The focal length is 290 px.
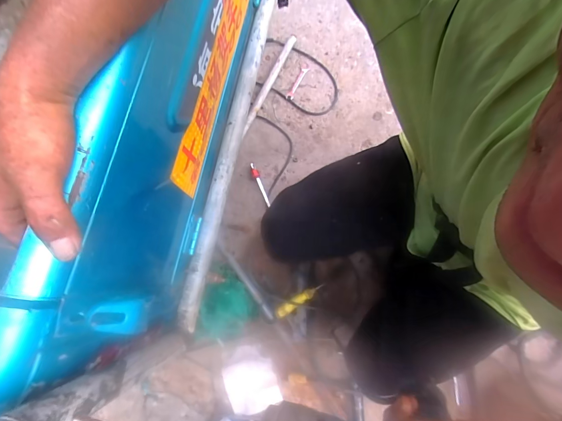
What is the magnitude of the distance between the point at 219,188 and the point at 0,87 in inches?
12.63

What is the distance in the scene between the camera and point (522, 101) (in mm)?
179

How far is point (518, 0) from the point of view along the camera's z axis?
0.15m

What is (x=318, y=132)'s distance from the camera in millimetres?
933

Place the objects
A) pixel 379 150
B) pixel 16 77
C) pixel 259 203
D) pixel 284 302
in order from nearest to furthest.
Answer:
pixel 16 77 → pixel 379 150 → pixel 284 302 → pixel 259 203

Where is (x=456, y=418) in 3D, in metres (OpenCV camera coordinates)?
(0.426, 0.508, 0.750)

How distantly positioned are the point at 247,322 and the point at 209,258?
0.37 meters

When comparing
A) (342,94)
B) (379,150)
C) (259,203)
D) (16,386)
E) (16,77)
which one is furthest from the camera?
(342,94)

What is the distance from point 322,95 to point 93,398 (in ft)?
3.09

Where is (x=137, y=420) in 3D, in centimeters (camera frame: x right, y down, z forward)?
(-36.7, 53.3, 75.5)

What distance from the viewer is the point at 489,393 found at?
2.532ft

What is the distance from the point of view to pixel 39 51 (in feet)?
0.60

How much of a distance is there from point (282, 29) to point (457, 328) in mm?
1033

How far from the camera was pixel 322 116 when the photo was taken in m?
0.95

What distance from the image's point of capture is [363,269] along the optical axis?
0.85 metres

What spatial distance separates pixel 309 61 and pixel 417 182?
0.68 m

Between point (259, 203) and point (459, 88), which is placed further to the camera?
point (259, 203)

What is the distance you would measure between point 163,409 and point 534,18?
3.190 ft

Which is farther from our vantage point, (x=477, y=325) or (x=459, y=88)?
(x=477, y=325)

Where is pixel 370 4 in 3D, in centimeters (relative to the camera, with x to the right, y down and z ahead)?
(6.6, -15.3, 21.4)

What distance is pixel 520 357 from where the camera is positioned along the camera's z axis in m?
0.79

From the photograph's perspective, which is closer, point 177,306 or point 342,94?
point 177,306

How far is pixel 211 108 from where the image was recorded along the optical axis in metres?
0.42
